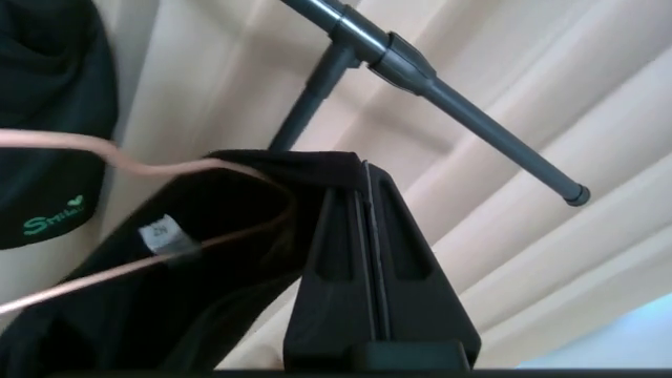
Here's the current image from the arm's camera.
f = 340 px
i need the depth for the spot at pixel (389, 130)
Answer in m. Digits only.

0.578

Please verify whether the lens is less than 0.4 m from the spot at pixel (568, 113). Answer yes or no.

no

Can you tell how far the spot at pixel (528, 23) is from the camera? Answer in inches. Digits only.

17.7

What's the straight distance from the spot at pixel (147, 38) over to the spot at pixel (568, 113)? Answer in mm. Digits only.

623

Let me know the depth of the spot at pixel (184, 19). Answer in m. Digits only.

0.417

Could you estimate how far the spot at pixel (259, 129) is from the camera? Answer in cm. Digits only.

52.7

